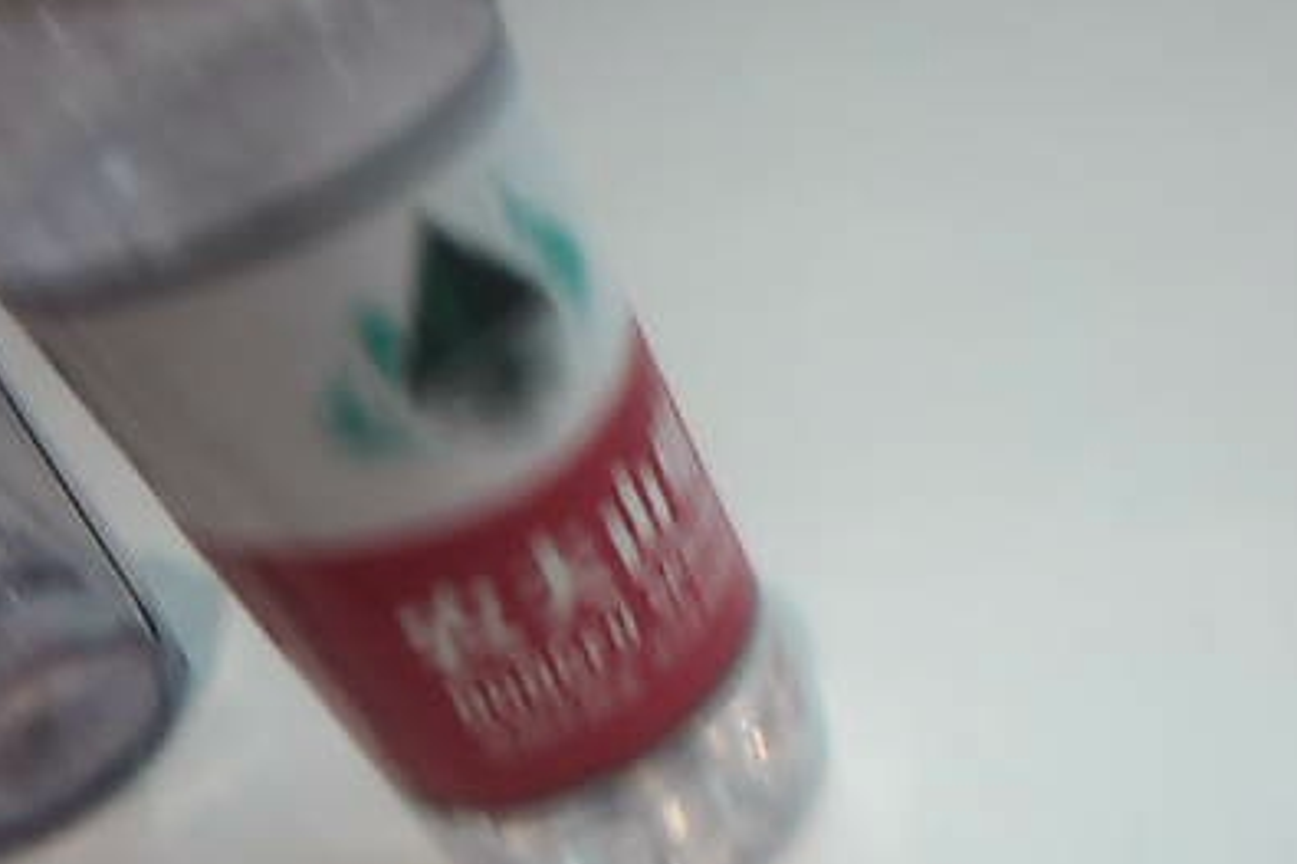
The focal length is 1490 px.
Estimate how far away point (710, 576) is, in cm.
20.5
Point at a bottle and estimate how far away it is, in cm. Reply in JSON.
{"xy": [205, 110], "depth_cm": 13.9}
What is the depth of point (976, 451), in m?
0.296
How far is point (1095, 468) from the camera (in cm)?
28.3
